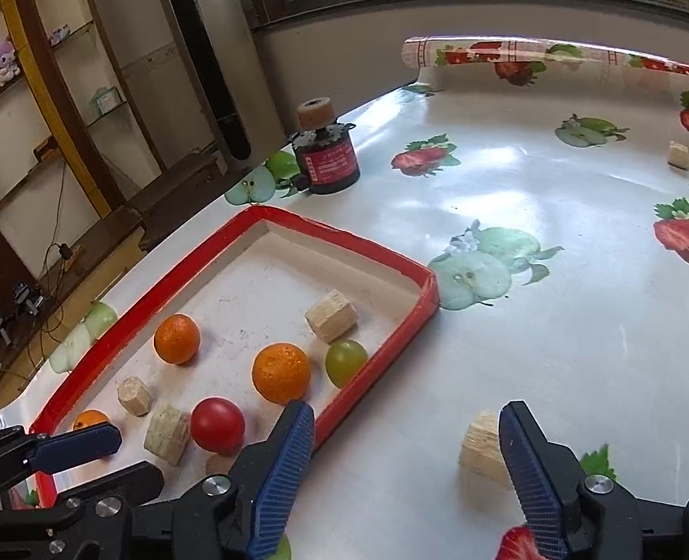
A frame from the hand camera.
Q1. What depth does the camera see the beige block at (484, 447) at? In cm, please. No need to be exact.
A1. 15

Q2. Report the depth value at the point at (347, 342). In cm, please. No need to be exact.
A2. 21

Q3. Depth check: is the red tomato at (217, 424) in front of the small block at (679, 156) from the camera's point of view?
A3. Yep

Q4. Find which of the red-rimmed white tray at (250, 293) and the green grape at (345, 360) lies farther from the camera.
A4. red-rimmed white tray

